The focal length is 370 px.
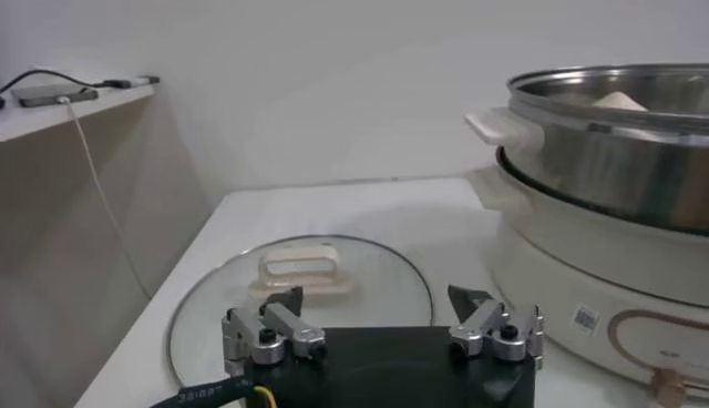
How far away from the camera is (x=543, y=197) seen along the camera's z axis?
292mm

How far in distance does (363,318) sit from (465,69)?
0.47m

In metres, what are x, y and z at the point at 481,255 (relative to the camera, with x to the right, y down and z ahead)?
(0.160, 0.062, 0.472)

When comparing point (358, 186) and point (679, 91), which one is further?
point (358, 186)

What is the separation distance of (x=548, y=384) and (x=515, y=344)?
19.8cm

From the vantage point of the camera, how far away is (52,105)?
44.5cm

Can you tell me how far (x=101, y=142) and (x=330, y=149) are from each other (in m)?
0.43

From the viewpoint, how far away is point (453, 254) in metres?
0.48

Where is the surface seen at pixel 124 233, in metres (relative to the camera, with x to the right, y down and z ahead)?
(-0.491, 0.054, 0.759)

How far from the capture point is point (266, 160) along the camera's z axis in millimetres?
696

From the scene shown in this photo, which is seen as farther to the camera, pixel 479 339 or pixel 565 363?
pixel 565 363

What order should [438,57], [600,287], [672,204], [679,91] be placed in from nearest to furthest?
[672,204], [600,287], [679,91], [438,57]

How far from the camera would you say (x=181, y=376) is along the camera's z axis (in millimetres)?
326

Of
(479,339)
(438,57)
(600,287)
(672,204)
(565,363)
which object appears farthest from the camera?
(438,57)

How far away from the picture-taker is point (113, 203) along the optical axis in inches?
28.70

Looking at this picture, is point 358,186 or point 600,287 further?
point 358,186

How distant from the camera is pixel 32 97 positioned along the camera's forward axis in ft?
1.48

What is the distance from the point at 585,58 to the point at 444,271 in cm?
47.6

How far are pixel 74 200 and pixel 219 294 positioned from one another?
517 mm

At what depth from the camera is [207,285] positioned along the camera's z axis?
0.44 m

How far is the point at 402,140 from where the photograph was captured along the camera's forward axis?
0.69 metres

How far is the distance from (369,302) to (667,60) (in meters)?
0.67

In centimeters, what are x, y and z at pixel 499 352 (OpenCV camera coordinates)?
(5.9, 6.0, 15.1)
